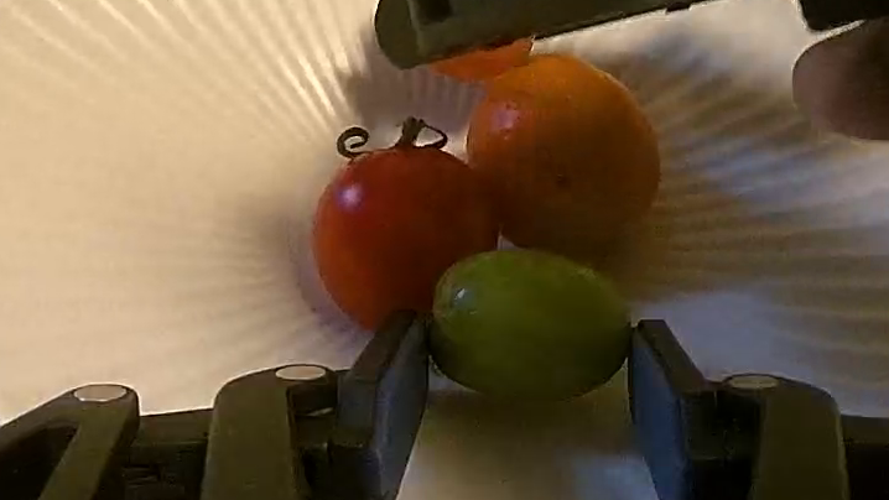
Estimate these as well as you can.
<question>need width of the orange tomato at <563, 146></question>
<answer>3.6 cm</answer>
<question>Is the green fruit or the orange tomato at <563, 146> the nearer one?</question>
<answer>the green fruit</answer>
